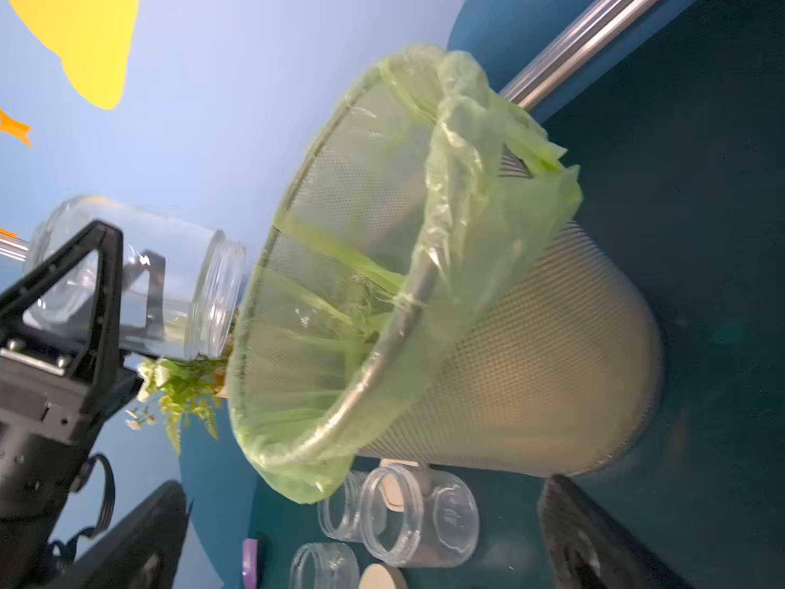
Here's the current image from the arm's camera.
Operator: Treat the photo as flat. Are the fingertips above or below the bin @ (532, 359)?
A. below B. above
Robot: A. below
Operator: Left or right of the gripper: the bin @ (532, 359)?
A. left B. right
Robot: B. right
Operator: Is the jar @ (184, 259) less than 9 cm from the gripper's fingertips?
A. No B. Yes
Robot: A. No
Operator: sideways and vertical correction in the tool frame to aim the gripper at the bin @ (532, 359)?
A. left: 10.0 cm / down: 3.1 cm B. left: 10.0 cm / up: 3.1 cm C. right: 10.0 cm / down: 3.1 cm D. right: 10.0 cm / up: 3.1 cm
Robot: C. right: 10.0 cm / down: 3.1 cm
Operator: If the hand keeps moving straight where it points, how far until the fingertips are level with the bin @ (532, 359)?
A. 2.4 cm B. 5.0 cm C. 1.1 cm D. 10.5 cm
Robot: D. 10.5 cm
